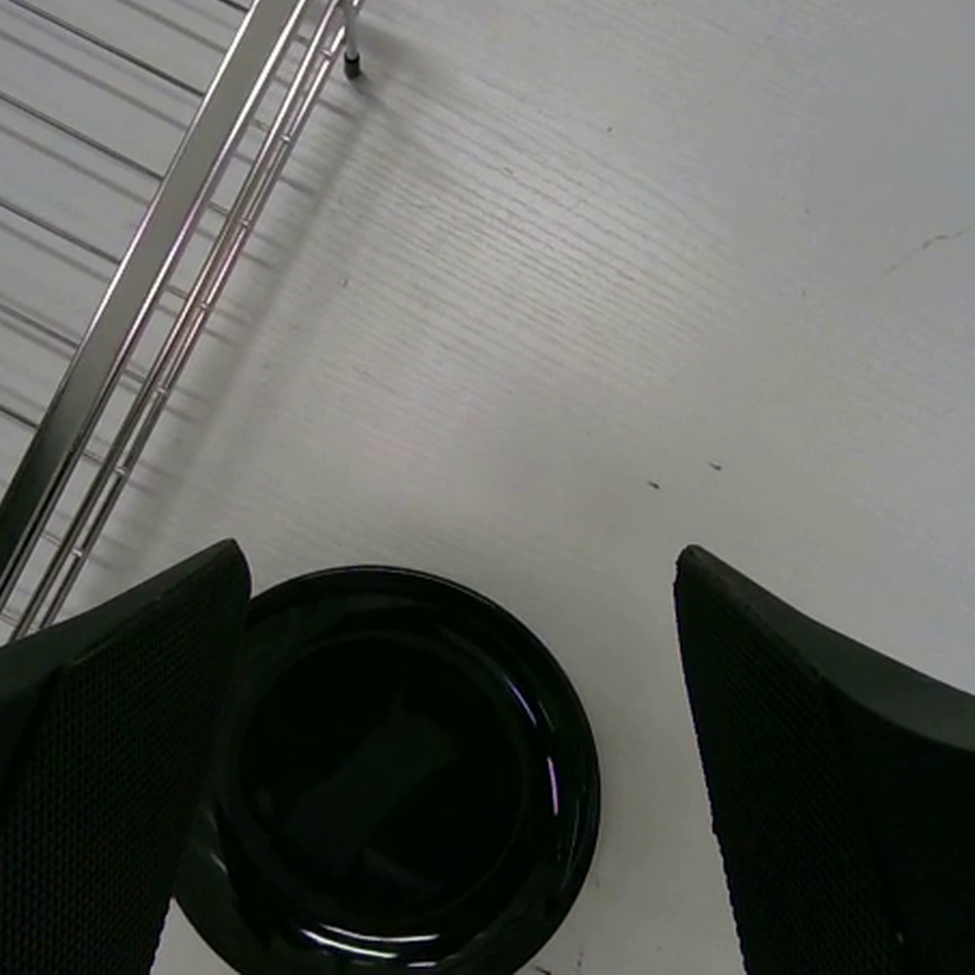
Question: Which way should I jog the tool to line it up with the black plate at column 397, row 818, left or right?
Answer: left

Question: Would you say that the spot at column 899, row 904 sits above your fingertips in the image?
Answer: no

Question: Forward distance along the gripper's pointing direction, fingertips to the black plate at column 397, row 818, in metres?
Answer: around 0.006 metres

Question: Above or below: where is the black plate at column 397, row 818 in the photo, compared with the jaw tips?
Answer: below

